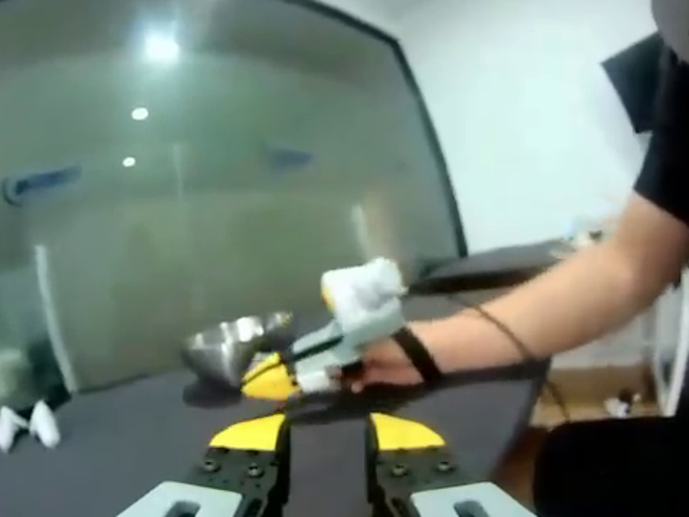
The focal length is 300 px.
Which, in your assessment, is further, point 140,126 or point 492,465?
point 140,126

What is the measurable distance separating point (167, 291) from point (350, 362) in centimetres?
59.5

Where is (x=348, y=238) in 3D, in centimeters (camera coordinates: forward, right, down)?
(109.2, 1.3, -7.5)

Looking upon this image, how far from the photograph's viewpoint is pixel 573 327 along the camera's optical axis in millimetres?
230

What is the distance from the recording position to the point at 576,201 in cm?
113.5

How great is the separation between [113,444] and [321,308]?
2.513 feet

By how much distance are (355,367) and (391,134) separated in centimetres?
130.6

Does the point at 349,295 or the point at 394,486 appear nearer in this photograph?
the point at 394,486

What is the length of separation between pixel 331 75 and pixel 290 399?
1.284 m

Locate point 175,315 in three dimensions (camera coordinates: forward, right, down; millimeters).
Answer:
(667, -430, 142)

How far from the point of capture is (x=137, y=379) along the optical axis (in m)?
0.542

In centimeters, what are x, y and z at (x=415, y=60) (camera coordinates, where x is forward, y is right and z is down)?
(156.6, 46.8, -126.7)

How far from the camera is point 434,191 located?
5.014 feet

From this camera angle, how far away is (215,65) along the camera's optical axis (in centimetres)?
80.1

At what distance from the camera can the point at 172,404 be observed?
1.244 ft

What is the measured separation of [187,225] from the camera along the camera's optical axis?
71.5 centimetres

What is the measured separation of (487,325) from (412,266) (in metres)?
1.052

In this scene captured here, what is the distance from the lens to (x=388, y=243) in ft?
4.055

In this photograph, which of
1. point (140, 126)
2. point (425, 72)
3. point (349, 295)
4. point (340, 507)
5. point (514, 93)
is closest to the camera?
point (340, 507)

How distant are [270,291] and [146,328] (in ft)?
1.238

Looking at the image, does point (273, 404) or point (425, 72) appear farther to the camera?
point (425, 72)

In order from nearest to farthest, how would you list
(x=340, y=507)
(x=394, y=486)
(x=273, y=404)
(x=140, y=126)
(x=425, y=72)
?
(x=394, y=486)
(x=340, y=507)
(x=273, y=404)
(x=140, y=126)
(x=425, y=72)

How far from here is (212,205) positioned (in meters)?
0.771
